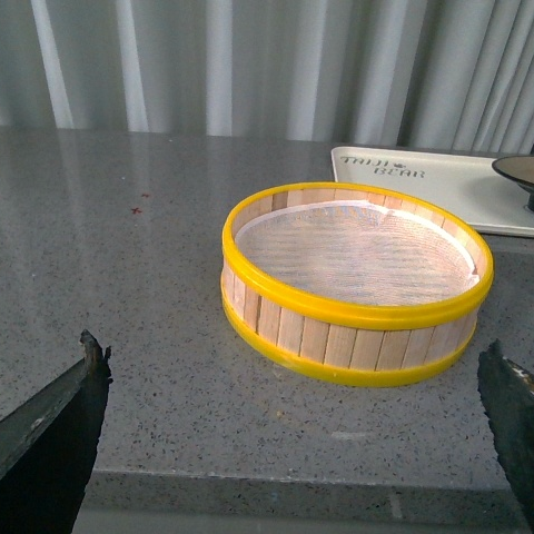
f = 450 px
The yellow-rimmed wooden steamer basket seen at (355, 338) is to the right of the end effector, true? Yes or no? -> yes
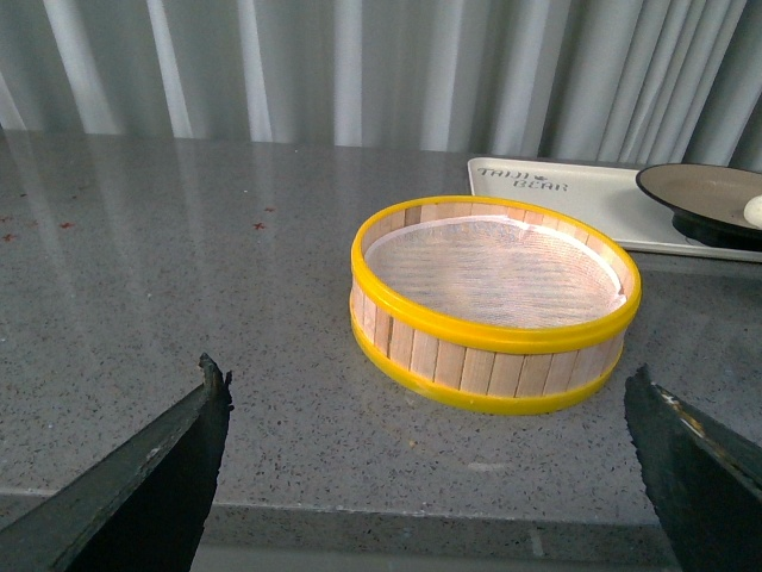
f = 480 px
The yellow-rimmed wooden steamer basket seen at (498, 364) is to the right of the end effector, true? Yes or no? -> yes
